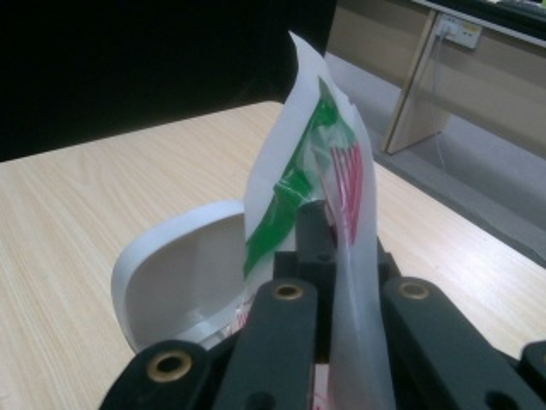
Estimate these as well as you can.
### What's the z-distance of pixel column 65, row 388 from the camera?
26.4 cm.

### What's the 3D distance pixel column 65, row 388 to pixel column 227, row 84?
89.2 cm.

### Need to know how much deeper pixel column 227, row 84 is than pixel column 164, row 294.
86.9 cm.

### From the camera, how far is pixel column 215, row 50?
93.4 cm.

